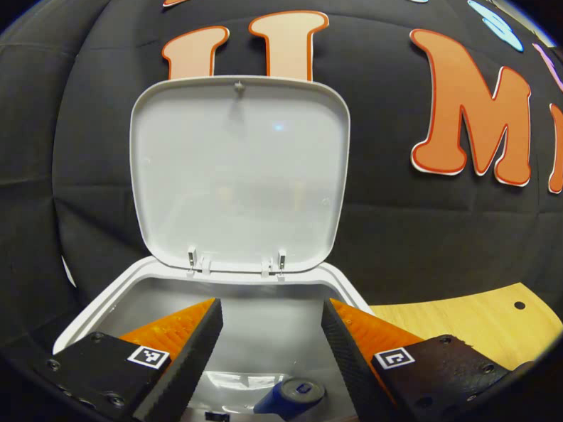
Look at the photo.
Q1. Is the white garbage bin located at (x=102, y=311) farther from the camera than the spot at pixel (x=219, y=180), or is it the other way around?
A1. The spot at pixel (x=219, y=180).

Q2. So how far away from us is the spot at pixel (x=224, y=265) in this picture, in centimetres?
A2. 23.9 centimetres.

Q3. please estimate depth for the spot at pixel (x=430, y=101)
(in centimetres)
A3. 28.2 centimetres.

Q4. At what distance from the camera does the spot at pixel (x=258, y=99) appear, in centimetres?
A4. 17.6 centimetres.

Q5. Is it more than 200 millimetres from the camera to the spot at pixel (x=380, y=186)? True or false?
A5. True.

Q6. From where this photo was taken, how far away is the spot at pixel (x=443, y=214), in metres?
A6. 0.368 metres.

